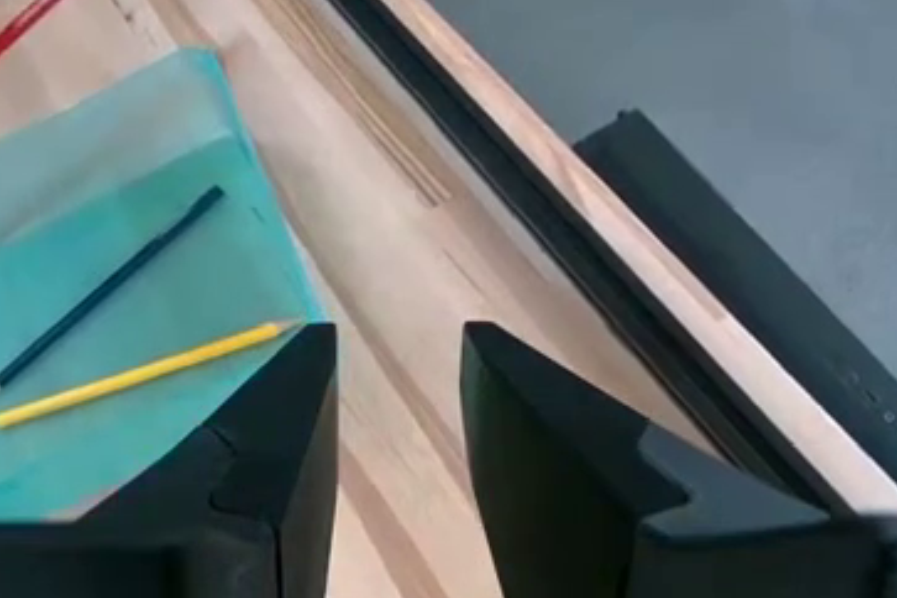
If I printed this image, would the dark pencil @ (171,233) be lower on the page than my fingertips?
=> No.
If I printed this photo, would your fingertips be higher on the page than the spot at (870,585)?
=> Yes.
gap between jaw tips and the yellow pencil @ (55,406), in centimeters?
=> The fingertips are 36.0 centimeters from the yellow pencil @ (55,406).
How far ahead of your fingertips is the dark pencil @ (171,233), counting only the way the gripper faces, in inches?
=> 13.0 inches.
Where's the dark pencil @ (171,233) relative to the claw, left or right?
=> Hmm, left.
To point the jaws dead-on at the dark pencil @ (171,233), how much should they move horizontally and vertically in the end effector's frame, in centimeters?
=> The alignment correction needed for the dark pencil @ (171,233) in the gripper frame is 10.3 centimeters to the left and 11.2 centimeters down.
